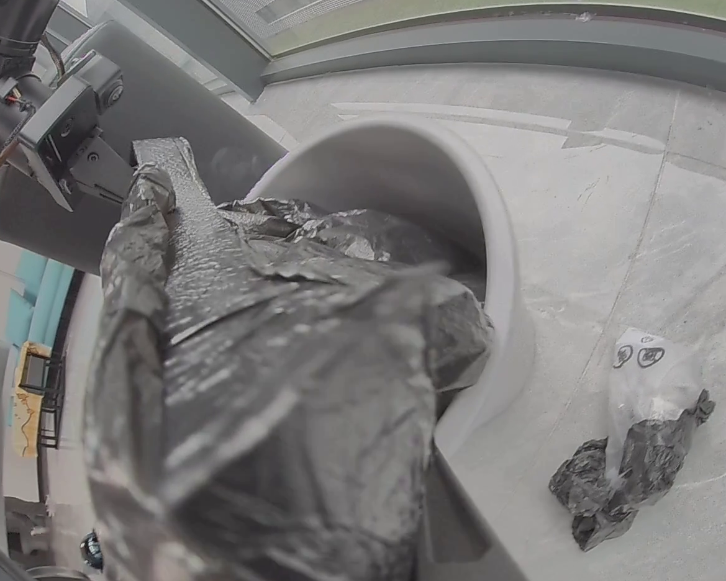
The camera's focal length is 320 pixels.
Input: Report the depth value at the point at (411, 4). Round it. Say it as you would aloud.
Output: forty-nine centimetres
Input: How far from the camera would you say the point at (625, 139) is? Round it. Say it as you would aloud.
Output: twenty-seven centimetres
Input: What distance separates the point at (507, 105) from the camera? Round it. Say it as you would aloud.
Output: thirty-eight centimetres
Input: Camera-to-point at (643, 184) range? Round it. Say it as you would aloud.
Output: twenty-five centimetres
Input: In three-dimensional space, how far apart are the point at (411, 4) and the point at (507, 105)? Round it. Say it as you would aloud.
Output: thirty-four centimetres
